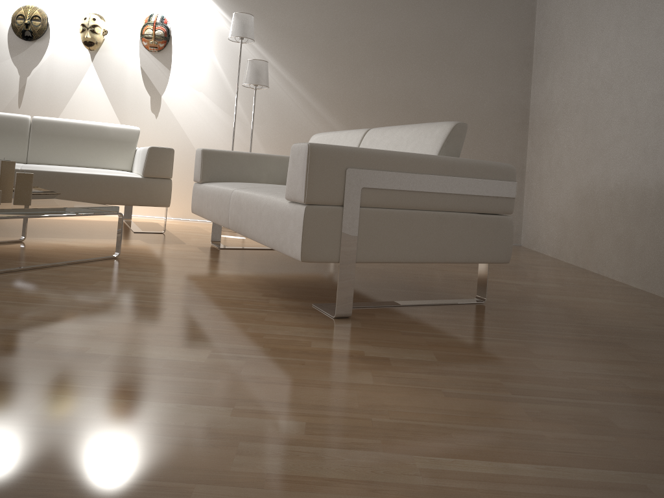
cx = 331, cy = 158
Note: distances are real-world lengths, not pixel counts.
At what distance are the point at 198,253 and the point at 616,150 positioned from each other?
250 cm

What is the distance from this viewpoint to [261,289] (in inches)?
89.3

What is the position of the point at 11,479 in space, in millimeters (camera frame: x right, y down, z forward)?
(-464, 466, 823)

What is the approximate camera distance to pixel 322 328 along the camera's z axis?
5.78ft

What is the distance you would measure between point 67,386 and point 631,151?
306cm

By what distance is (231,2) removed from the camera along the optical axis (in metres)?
4.93

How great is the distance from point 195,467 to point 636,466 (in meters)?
0.77

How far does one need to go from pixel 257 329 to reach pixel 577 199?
2.87 m

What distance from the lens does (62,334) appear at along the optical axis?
1504 mm

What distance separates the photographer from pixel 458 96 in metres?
4.92

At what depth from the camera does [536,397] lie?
1.31 meters

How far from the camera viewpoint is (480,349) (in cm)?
167

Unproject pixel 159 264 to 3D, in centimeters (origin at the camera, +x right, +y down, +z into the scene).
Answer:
(-80, 50, 265)

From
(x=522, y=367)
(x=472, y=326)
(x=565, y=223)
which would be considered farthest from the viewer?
(x=565, y=223)

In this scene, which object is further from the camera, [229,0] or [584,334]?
[229,0]

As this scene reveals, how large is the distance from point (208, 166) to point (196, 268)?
82cm

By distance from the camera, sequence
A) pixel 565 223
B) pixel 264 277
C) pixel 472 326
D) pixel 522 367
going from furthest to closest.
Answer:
pixel 565 223 > pixel 264 277 > pixel 472 326 > pixel 522 367

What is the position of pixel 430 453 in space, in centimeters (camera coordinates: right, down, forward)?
(17, 52, 100)

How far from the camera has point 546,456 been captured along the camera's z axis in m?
1.02

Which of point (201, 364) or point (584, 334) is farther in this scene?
point (584, 334)

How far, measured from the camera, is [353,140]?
3.00m

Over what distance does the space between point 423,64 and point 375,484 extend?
14.2ft

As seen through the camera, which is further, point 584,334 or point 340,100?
point 340,100
